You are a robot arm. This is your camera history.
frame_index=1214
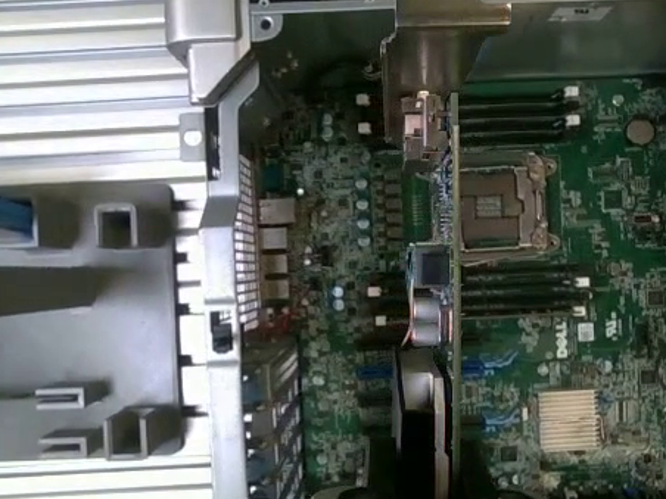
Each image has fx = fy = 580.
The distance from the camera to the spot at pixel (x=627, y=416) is 40.3 centimeters.
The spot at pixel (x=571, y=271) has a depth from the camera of 40.6 centimeters.
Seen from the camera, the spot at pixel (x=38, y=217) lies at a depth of 42.1 centimeters.
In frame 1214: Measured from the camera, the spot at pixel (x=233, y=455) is 27.6 centimeters away.
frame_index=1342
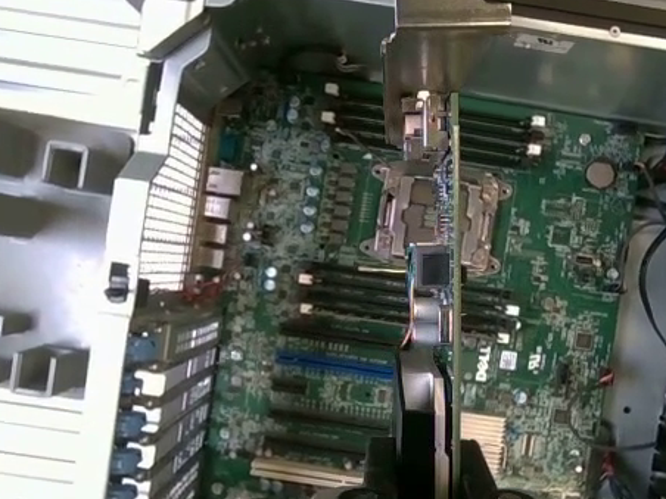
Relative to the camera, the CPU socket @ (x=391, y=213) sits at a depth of 41.7 centimeters.
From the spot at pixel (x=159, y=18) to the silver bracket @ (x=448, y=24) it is 19.5 centimeters.
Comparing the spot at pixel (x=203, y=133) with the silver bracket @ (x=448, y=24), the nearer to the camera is the silver bracket @ (x=448, y=24).
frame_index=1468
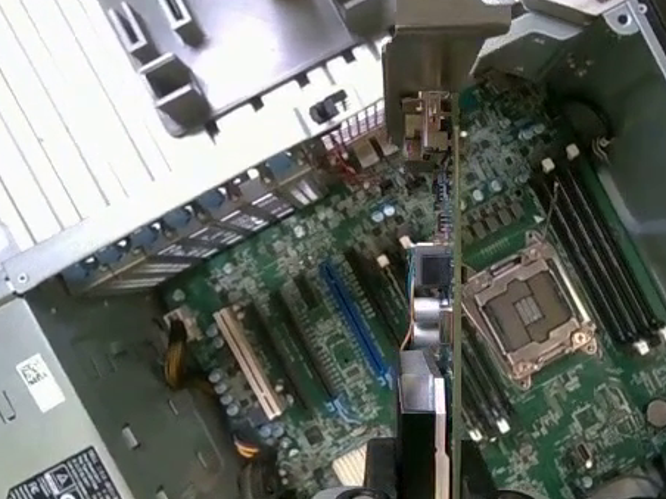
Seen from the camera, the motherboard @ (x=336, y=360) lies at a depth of 42.2 centimeters.
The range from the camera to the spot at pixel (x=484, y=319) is 41.2 centimeters.
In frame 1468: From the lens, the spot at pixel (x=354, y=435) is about 41.9 centimeters away.
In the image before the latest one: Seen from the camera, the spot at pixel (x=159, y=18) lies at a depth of 28.9 centimeters.
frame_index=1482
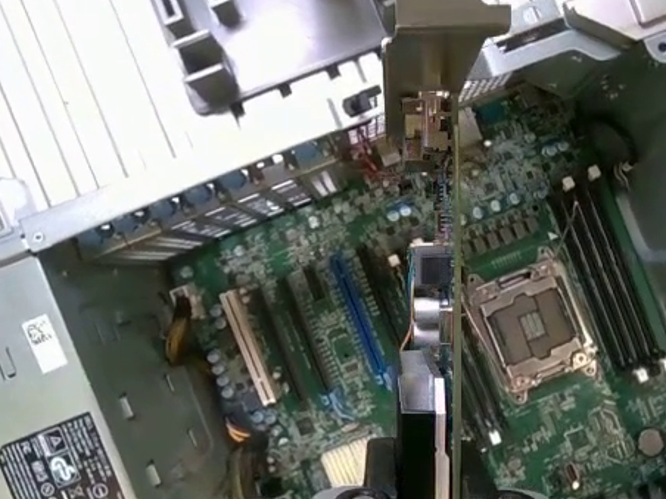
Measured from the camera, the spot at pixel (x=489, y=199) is 41.7 centimeters away.
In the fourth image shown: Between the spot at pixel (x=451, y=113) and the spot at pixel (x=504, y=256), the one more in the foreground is the spot at pixel (x=451, y=113).
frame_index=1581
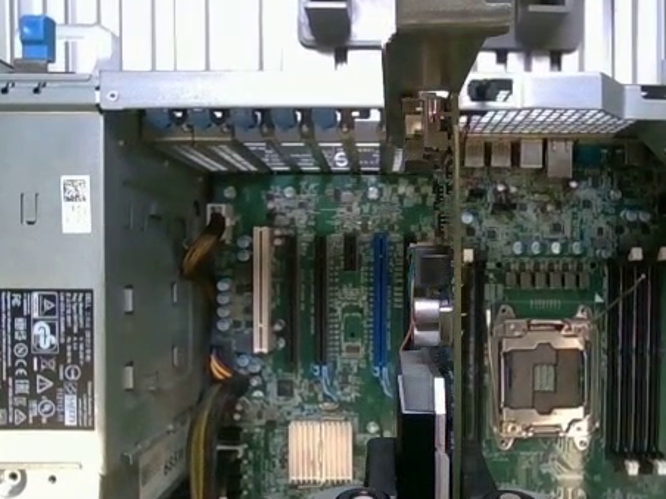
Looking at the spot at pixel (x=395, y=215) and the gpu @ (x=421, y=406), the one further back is the spot at pixel (x=395, y=215).
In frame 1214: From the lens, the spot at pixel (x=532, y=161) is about 41.0 centimeters away.
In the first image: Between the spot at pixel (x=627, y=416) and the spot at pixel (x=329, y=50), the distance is 32.7 centimeters.
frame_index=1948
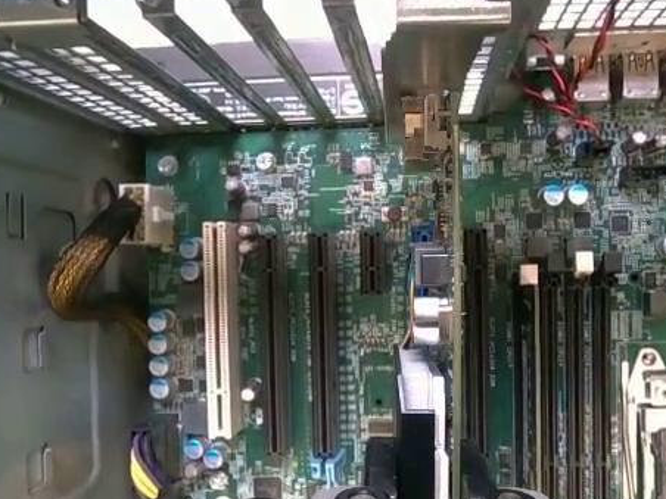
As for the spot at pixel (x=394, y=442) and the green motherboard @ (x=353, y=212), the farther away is the green motherboard @ (x=353, y=212).
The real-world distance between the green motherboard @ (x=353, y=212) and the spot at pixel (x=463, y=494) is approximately 12.7 centimeters.
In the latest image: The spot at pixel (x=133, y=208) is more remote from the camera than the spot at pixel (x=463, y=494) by 7.2 centimeters.
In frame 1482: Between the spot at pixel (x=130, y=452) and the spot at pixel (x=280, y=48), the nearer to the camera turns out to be the spot at pixel (x=130, y=452).
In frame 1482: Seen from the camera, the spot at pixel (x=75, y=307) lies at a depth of 30.5 centimeters.
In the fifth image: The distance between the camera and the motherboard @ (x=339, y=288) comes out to 40.5 centimeters.
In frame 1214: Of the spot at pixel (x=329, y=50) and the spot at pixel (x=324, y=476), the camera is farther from the spot at pixel (x=324, y=476).
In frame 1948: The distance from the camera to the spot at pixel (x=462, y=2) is 12.3 centimeters.
